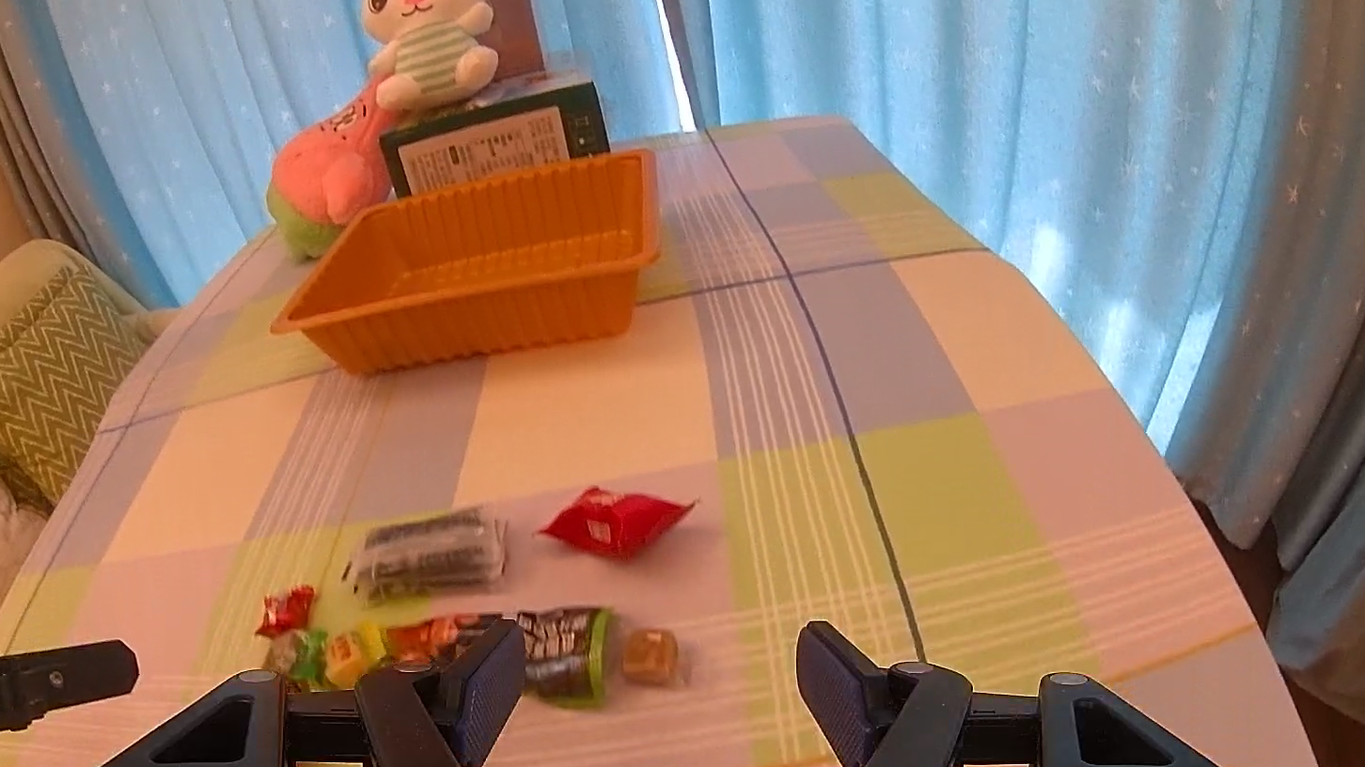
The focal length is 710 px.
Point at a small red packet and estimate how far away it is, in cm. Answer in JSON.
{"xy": [603, 523], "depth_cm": 31.5}
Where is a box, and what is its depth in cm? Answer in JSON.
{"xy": [545, 116], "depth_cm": 55.6}
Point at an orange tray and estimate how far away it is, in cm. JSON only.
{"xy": [440, 306], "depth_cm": 42.5}
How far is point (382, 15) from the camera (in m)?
0.51
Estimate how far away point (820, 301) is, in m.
0.46
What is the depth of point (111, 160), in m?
1.00
